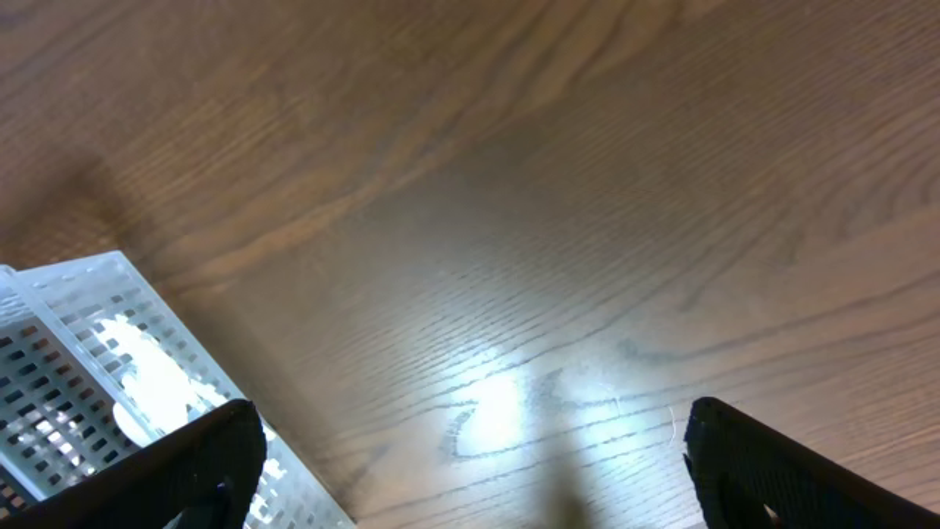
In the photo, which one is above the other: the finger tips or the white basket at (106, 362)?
The white basket at (106, 362)
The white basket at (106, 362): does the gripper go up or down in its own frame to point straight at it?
Down
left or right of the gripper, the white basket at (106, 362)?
Left
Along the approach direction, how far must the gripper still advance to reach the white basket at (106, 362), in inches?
7.2in
